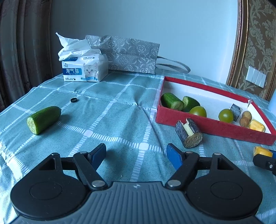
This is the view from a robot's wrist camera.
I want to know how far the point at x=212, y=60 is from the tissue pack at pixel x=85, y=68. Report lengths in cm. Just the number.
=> 68.6
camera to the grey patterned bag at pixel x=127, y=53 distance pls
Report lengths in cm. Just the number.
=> 43.7
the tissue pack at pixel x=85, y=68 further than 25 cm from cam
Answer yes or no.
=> yes
